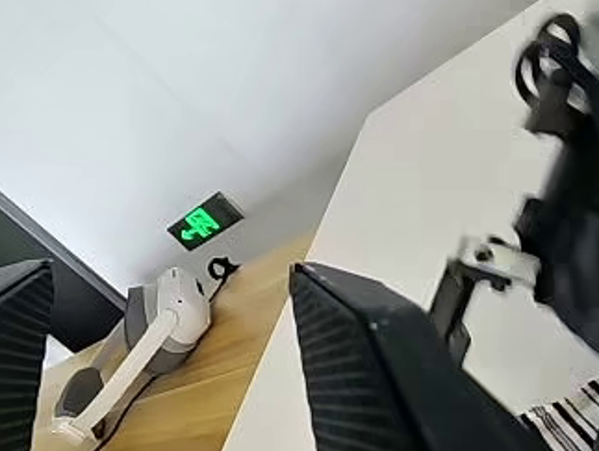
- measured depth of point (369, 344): 72 mm.
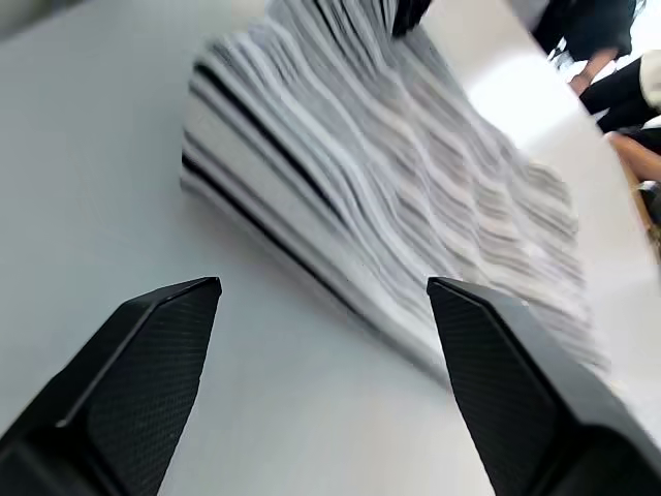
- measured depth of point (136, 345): 61 mm.
